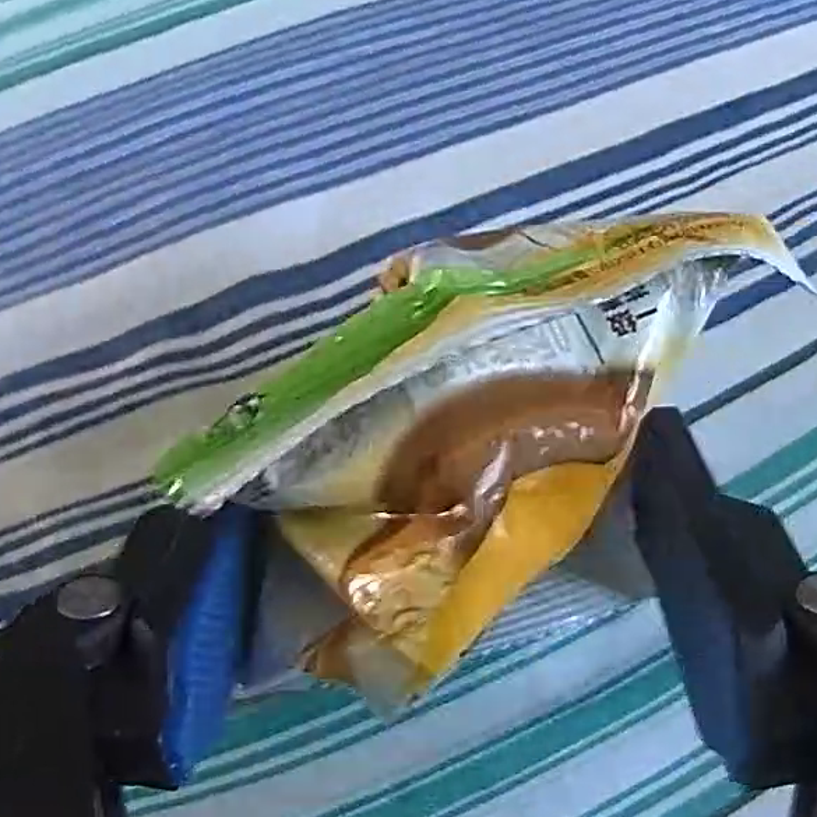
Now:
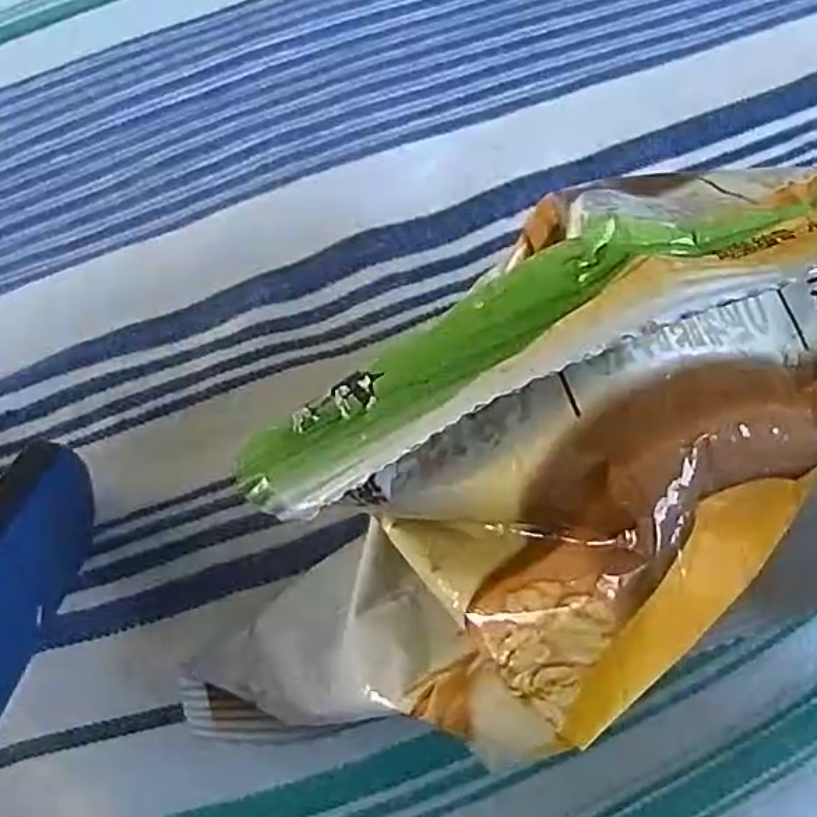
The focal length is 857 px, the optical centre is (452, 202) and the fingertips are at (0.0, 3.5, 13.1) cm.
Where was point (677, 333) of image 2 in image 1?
[490, 353]
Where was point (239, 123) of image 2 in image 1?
[150, 184]
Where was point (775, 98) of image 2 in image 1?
[625, 150]
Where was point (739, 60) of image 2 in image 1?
[596, 116]
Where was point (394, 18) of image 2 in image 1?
[285, 88]
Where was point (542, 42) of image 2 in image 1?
[415, 106]
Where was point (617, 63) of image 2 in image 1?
[483, 123]
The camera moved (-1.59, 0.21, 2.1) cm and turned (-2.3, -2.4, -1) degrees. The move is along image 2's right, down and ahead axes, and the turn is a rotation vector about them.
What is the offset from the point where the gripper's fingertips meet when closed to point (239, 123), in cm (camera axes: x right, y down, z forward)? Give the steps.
Same point in image 1: (150, 184)
Lens distortion: too large to triangulate
Depth ≈ 13.9 cm
Right of the camera = (x - centre x) · depth / focal length = (239 - 452) · 13.9 / 857 = -3.5 cm
Down from the camera = (y - centre y) · depth / focal length = (123 - 202) · 13.9 / 857 = -1.3 cm
From the fingertips = (right, down, depth) - fingertips = (-3.5, -1.3, 13.9) - (0.0, 3.5, 13.1) = (-3.5, -4.8, 0.8) cm
Would closing now pinch that exact spot? no
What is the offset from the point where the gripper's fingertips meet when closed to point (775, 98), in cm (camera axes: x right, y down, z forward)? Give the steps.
Same point in image 1: (625, 150)
Lens distortion: too large to triangulate
Depth ≈ 14.2 cm
Right of the camera ≈ 5.7 cm
Down from the camera ≈ -1.8 cm
From the fingertips = (right, down, depth) - fingertips = (5.7, -1.8, 14.2) - (0.0, 3.5, 13.1) = (5.7, -5.3, 1.1) cm
Would closing now pinch that exact spot? no
